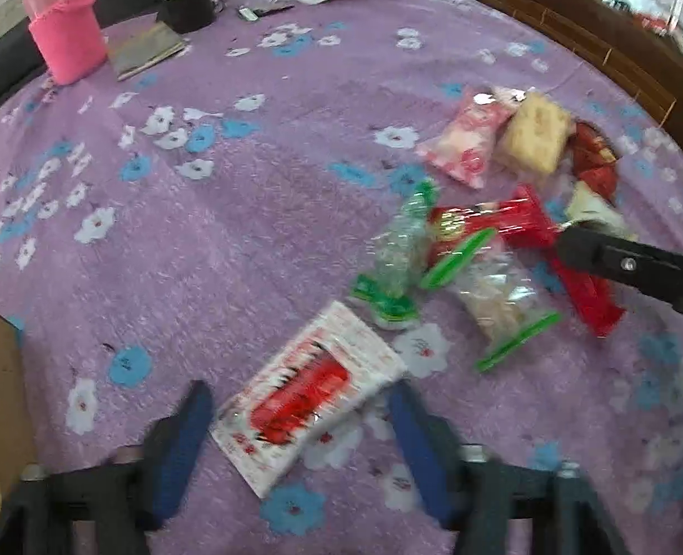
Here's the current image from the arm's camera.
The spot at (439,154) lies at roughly 17.2cm from the camera.
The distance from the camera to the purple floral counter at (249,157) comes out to 17.6cm.
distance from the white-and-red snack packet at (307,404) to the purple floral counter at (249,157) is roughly 13.3cm
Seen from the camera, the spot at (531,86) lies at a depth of 23.8cm.
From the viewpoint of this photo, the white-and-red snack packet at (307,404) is 11.6cm away.
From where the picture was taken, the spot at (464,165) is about 16.8cm away.
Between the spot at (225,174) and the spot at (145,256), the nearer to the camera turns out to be the spot at (145,256).
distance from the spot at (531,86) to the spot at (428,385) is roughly 27.9cm
